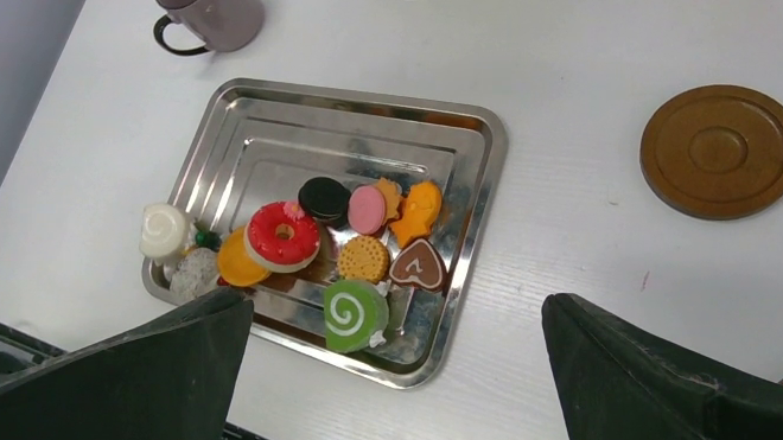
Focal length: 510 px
> Compared with the jaws, is the brown coaster near column 723, row 146 on the left or the right?
A. right
B. left
A. right
> What's the approach-axis offset to the brown coaster near column 723, row 146 from the fingertips?
A. 21.8 cm
B. 10.6 cm
A. 21.8 cm
